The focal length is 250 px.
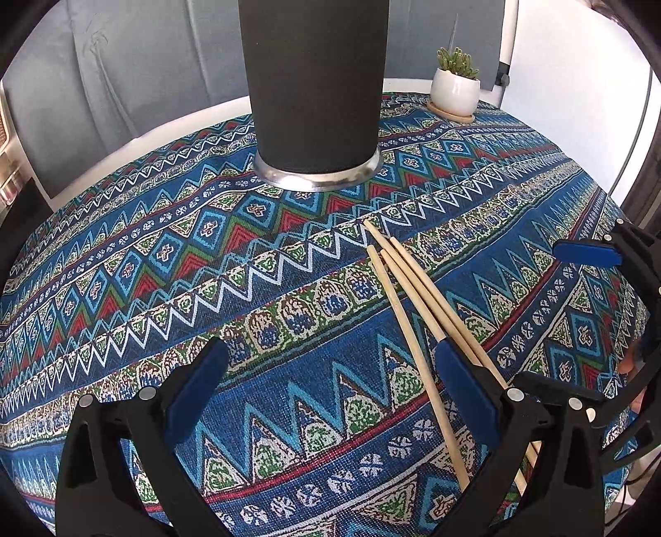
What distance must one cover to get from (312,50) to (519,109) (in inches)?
32.98

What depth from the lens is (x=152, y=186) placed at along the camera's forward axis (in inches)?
7.99

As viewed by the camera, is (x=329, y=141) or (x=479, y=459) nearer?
(x=479, y=459)

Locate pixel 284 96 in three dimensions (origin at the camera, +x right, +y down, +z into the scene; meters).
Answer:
(-0.029, -0.110, 0.134)

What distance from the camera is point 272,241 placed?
0.153 meters

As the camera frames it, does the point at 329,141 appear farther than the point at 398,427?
Yes

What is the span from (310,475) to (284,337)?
0.067m

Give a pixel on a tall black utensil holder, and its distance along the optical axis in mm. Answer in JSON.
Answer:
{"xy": [316, 87], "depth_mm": 127}

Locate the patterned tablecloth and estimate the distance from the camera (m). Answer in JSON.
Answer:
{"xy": [165, 264], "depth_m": 0.145}

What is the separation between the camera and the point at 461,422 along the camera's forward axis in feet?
0.299

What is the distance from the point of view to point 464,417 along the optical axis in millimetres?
74

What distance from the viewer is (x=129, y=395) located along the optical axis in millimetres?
93

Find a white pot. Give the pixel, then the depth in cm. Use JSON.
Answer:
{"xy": [455, 89], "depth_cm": 26.6}

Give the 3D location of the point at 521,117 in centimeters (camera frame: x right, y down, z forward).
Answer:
(61.6, -48.8, 53.0)

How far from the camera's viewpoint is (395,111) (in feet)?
0.995

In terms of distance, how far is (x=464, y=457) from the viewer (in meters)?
0.081

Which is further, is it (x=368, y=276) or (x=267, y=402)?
(x=368, y=276)

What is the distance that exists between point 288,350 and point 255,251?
0.209 feet

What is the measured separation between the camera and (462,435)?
87mm

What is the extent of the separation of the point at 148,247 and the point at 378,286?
0.163 metres
